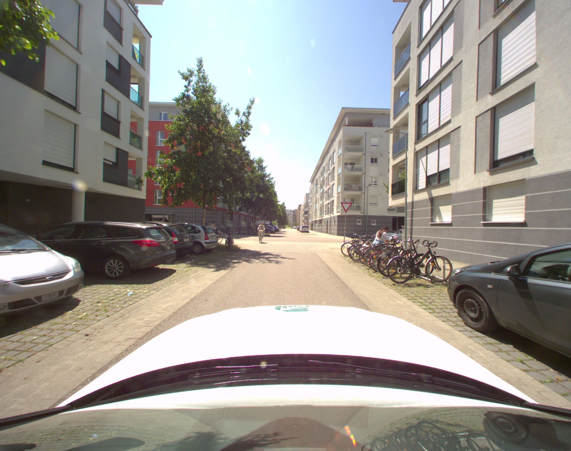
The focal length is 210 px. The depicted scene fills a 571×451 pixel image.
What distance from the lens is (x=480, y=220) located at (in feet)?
26.8

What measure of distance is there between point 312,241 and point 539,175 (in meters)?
16.1

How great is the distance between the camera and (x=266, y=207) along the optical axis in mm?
34088

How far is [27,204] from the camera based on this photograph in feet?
33.7

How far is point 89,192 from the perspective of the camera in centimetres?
1244

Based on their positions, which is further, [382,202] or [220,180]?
[382,202]

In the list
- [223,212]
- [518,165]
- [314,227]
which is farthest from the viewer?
[314,227]

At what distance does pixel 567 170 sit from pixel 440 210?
5.04 meters

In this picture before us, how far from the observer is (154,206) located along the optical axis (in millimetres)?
30818

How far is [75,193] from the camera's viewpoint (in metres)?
10.9

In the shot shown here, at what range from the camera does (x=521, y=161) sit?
6741mm

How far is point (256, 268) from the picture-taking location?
24.5 feet

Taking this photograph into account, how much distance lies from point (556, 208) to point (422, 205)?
599 centimetres

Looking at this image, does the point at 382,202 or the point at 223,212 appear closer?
the point at 382,202

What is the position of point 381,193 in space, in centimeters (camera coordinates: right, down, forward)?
(1328, -438, 3077)

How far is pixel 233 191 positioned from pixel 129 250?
7.47 meters

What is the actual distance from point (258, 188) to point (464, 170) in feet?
88.6

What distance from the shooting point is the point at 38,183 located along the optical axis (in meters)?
9.82

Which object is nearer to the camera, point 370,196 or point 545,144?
point 545,144

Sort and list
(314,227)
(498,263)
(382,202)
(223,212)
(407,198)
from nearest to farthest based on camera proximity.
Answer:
1. (498,263)
2. (407,198)
3. (382,202)
4. (223,212)
5. (314,227)

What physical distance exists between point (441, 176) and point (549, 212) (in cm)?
520

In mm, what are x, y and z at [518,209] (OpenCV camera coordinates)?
(7476, -475, 6979)

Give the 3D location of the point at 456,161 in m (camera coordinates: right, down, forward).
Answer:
(7.37, -2.71, 9.43)
